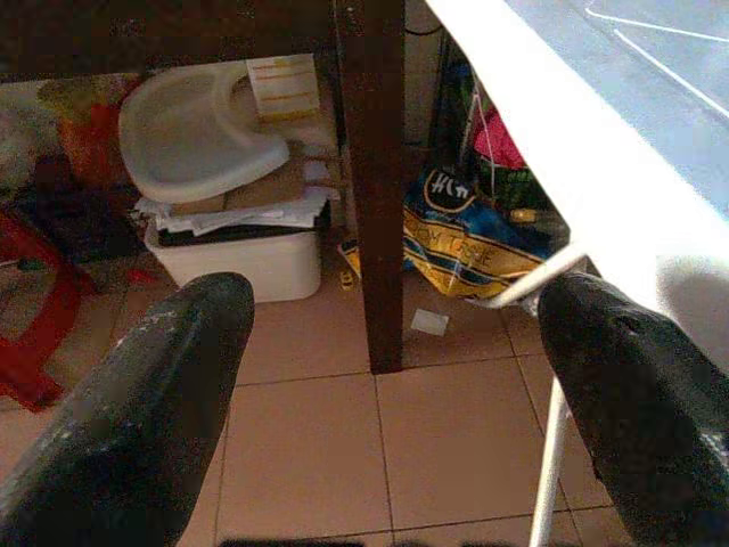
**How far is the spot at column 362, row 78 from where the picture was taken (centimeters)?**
45.0cm

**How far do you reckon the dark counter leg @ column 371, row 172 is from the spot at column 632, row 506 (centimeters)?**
50.0cm

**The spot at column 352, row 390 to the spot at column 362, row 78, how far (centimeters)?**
59.4cm

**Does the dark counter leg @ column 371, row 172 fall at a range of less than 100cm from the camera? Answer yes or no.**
yes

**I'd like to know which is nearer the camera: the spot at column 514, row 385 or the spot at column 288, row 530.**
the spot at column 288, row 530

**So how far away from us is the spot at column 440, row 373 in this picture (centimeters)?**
89.3cm

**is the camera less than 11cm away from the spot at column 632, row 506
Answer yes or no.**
yes

